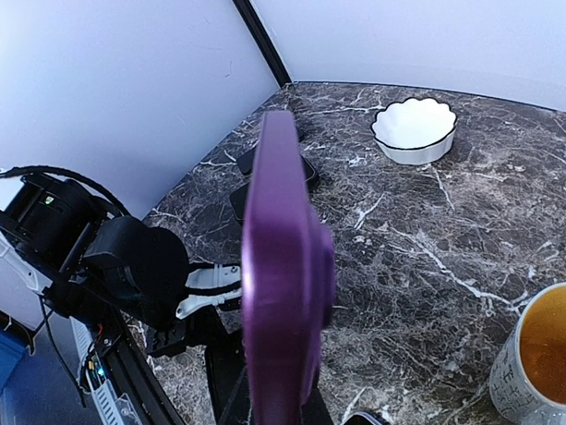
farthest of point 448,384 and point 136,126 ... Point 136,126.
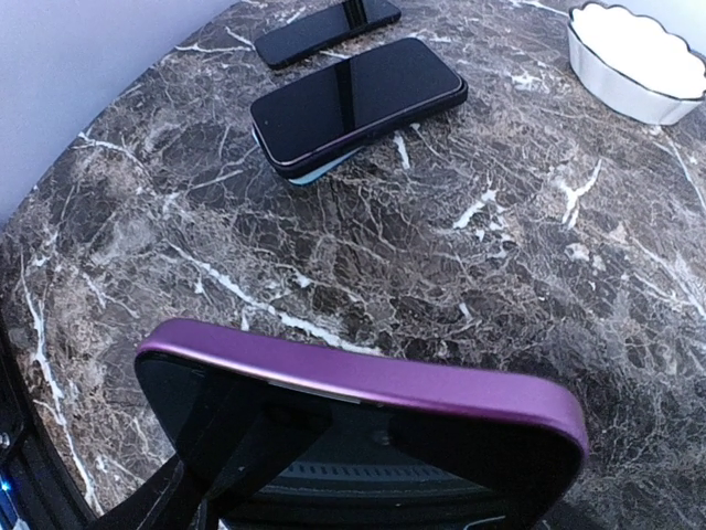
farthest of point 463,110 and point 199,458 ... Point 463,110.
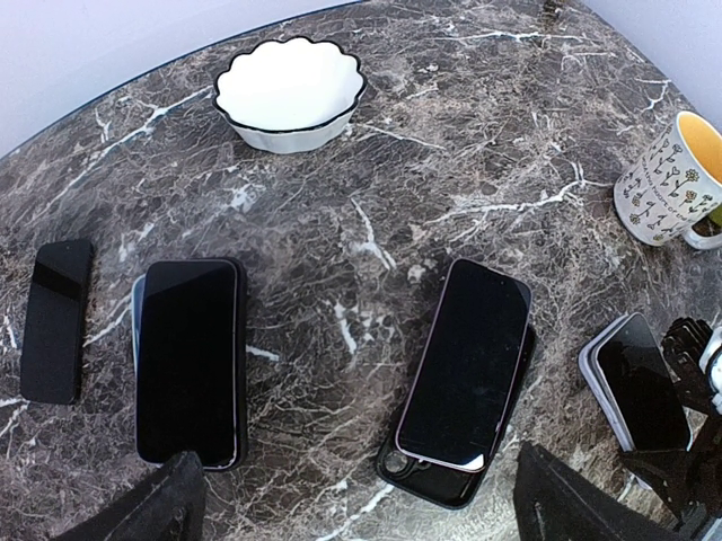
farthest of point 69,262 and point 306,464 ... Point 69,262.
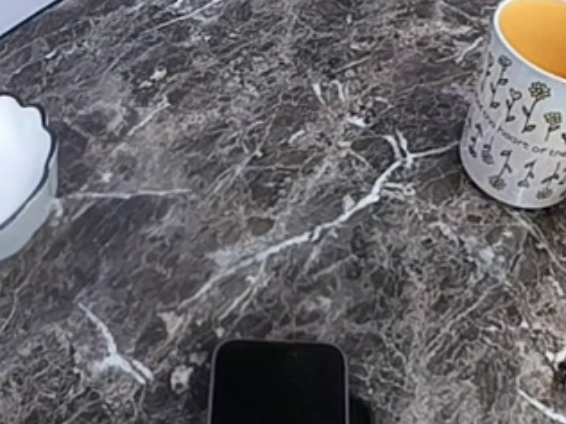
farthest of point 58,224 and point 63,369 ... Point 58,224.
